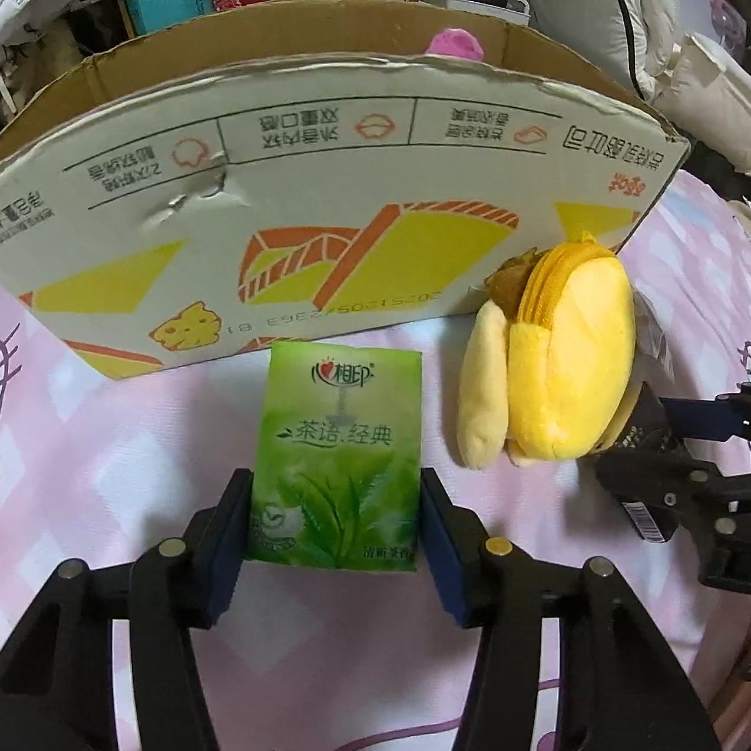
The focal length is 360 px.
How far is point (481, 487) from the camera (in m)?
0.125
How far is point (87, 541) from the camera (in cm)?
11.5
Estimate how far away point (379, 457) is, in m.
0.106
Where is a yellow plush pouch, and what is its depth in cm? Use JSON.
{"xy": [558, 359], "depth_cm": 9.0}
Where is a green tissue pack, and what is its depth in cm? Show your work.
Pixel: (336, 453)
Edges: (256, 451), (420, 461)
Apparent span = √((420 − 256)² + (461 − 451)²) = 164 px
Actual span ≈ 5.0 cm
Depth = focal length × actual span ÷ apparent span = 360 × 5.0 ÷ 164 = 11.0 cm
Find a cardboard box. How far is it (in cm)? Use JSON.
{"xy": [280, 195], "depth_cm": 7.7}
